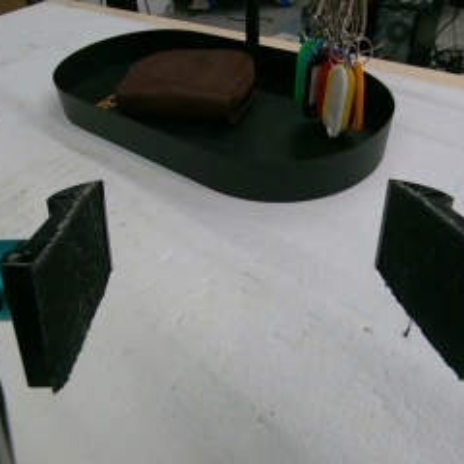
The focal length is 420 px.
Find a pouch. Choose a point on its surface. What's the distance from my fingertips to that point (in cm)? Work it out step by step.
Where the fingertips would meet: at (243, 256), depth ~ 11.2 cm
Pouch: at (192, 84), depth ~ 32.6 cm
Ahead = object depth - fingertip depth = 32.6 - 11.2 = 21.4 cm
Right of the fingertips ~ -2.3 cm
Down from the fingertips ~ -12.1 cm
Distance = sqrt(ahead**2 + right**2 + down**2) = sqrt(21.4**2 + (-2.3)**2 + (-12.1)**2) = 24.7 cm
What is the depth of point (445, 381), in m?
0.168
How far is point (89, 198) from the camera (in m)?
0.102
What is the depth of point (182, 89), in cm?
32.3
